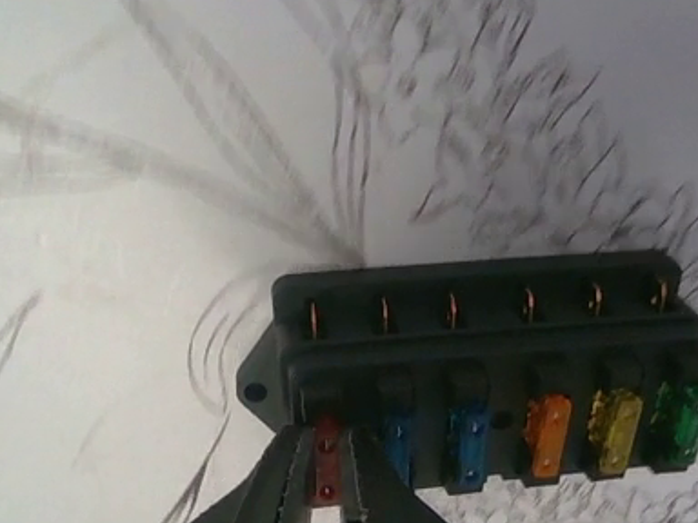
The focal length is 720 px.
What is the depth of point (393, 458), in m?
0.147
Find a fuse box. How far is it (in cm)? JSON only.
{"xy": [535, 369], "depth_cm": 14.8}
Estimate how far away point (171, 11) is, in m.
0.133
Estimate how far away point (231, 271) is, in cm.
16.1
